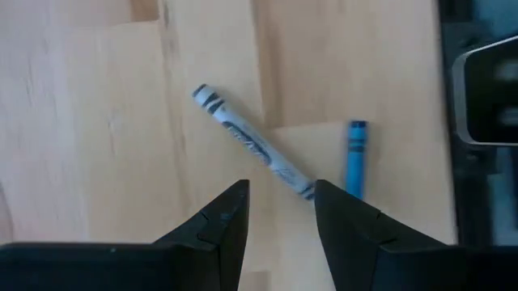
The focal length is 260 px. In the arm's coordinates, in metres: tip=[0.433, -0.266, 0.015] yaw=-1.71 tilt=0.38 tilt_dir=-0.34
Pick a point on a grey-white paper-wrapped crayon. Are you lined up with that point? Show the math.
Grey-white paper-wrapped crayon: pixel (252, 141)
Going straight down, the gripper lands at: (278, 187)
Offset right in the picture ≈ -0.012 m
Offset up in the picture ≈ 0.023 m
Picture right, in the arm's axes = (cos(yaw), sin(yaw)) = (cos(-1.71), sin(-1.71)) = (-0.139, -0.990)
Picture up, in the arm's axes = (-sin(yaw), cos(yaw)) = (0.990, -0.139)
Move = offset right * picture right + offset up * picture up = -0.012 * (-0.139, -0.990) + 0.023 * (0.990, -0.139) = (0.024, 0.009) m
New position = tip + move = (0.433, -0.266) + (0.024, 0.009) = (0.457, -0.257) m
Distance to move = sqrt(0.024^2 + 0.009^2) = 0.026 m
Lined up (within 0.02 m)? 0.026 >= 0.02, so no
